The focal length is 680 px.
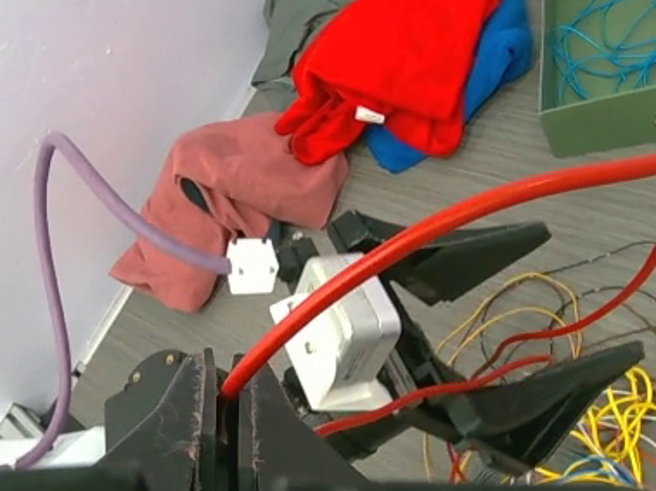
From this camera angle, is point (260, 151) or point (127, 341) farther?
point (127, 341)

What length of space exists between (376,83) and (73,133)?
0.353m

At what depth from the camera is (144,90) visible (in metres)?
0.815

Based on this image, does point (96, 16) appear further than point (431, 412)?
Yes

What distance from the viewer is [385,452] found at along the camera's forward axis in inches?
22.49

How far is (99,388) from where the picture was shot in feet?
2.474

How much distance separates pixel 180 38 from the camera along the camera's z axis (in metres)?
0.833

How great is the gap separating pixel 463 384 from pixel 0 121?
60.3 centimetres

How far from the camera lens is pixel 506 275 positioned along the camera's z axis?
1.964 feet

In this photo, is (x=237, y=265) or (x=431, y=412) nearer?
(x=237, y=265)

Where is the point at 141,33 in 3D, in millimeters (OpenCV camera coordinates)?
(-220, -248, 789)

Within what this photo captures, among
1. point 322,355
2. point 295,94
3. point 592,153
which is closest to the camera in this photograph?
point 322,355

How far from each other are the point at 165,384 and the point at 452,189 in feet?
1.407

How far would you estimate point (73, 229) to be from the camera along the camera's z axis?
2.606 feet

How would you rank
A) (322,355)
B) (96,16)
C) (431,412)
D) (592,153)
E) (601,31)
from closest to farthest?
(322,355) → (431,412) → (592,153) → (601,31) → (96,16)

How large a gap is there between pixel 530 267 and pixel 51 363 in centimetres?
58.8

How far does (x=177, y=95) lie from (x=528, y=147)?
0.436 metres

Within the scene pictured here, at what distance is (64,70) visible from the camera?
73.2 centimetres

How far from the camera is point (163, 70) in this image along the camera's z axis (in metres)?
0.827

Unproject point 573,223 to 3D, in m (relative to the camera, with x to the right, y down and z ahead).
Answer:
(0.203, -0.017, 0.594)

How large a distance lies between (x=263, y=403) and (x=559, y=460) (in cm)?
45.5

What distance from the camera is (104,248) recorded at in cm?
83.7

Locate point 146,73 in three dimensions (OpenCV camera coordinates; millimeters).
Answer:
(-219, -207, 809)
